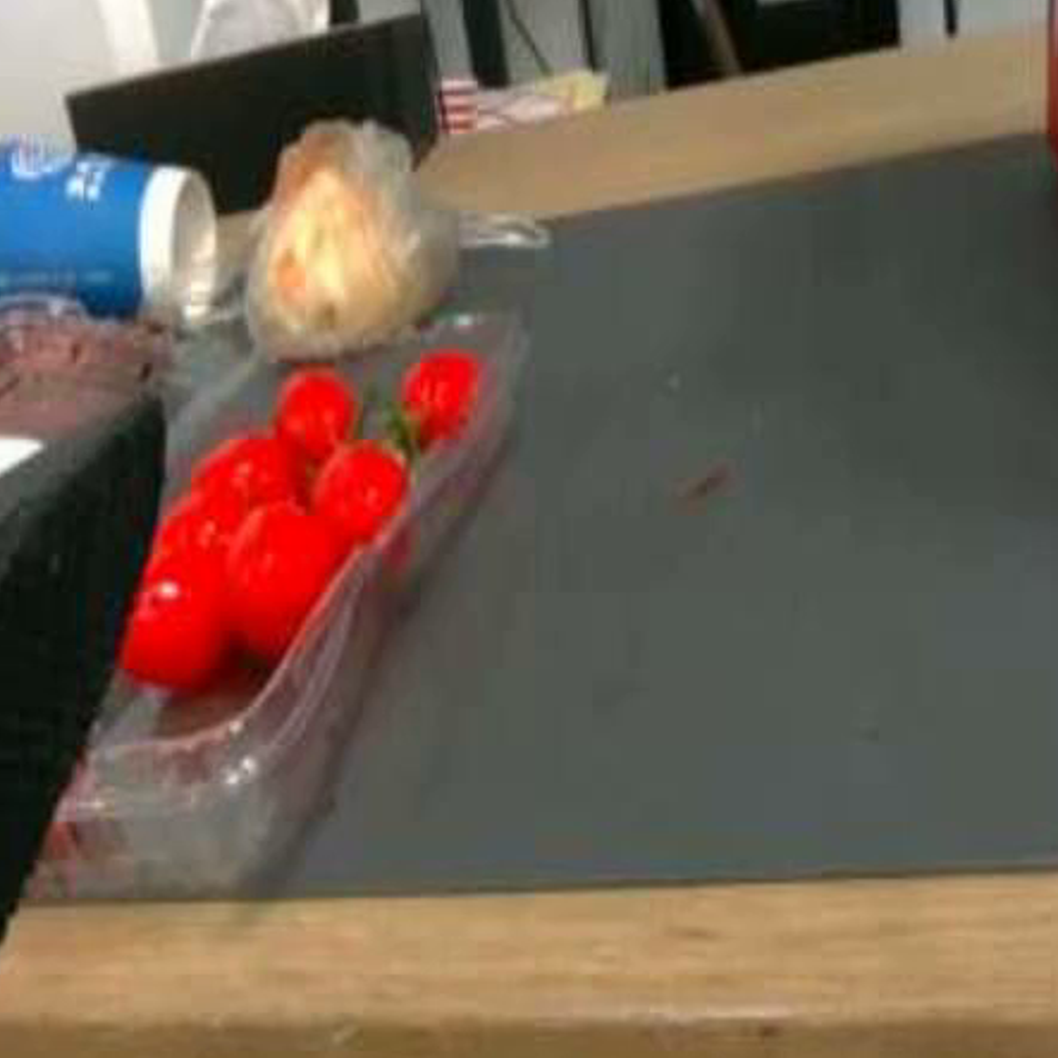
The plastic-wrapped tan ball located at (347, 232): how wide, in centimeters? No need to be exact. 9 cm.
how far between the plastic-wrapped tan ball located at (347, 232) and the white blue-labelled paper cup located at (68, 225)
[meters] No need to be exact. 0.15 m.
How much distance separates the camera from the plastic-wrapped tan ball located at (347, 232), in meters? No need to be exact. 0.48 m.
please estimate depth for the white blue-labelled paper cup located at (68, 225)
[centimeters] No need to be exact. 54 cm.
